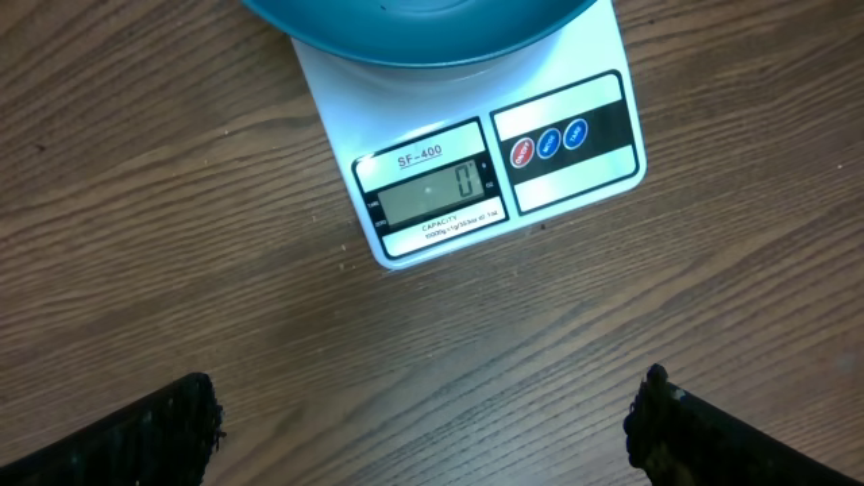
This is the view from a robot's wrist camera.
Figure out the three-component gripper-frame offset to the white scale seen at column 483, row 146. [cm] Answer in JSON. Count right and down and forward as positive.
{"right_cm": 2.6, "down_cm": -1.9, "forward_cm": 14.9}
From the jaws, how far left or right is the blue bowl seen at column 388, row 33, in cm? Answer in JSON. Use signs: + is right.
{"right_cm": -2.0}
Tell me whether the jaws would still fall short of the blue bowl seen at column 388, row 33 once pushed 20 centimetres along their axis. Answer in JSON.
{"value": false}
